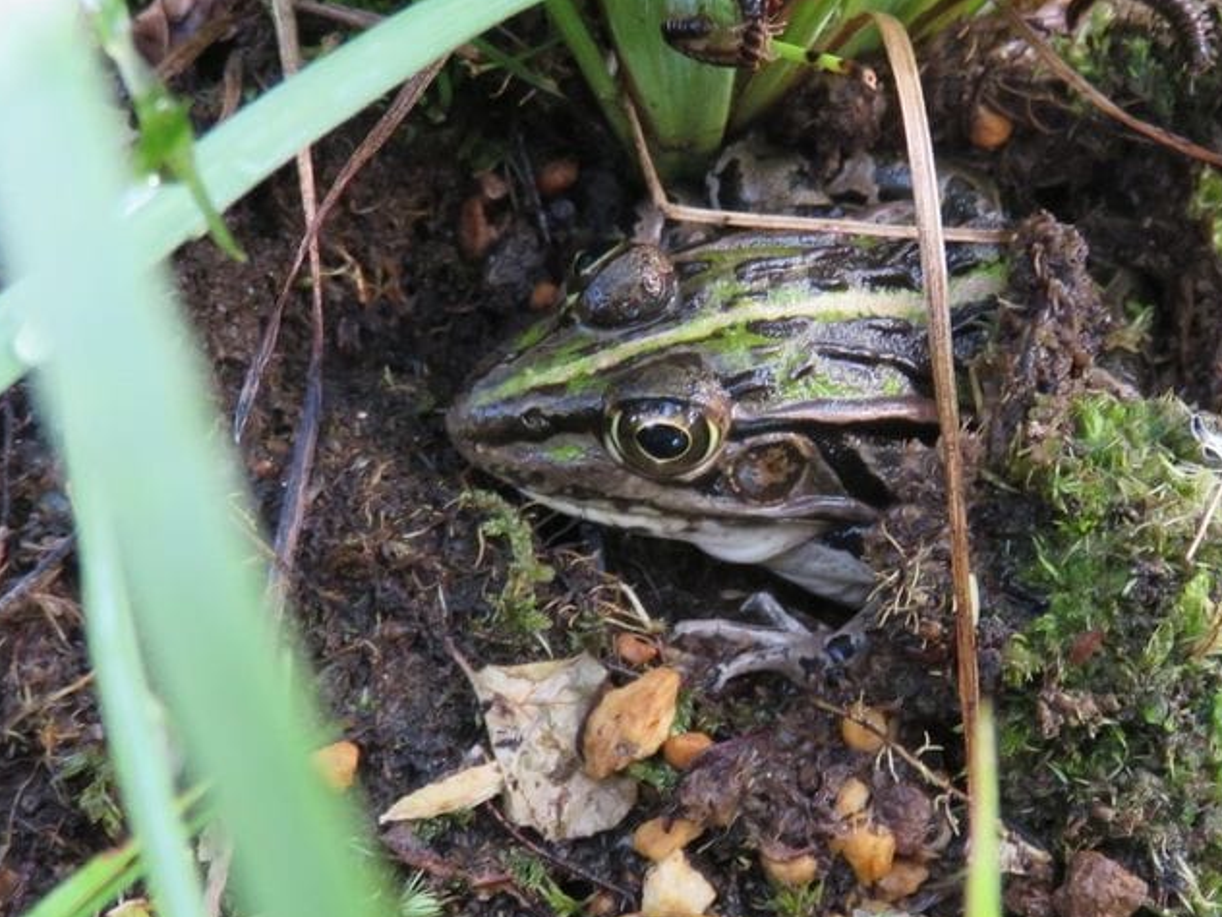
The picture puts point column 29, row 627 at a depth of 12.6 centimetres.
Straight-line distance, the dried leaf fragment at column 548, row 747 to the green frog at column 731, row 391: 3.4 centimetres.
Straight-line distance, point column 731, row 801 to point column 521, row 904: 1.6 centimetres.
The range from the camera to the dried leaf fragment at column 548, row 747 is 12.9 centimetres.
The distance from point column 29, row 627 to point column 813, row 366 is 6.3 centimetres.
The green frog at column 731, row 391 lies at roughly 14.3 centimetres from the camera.
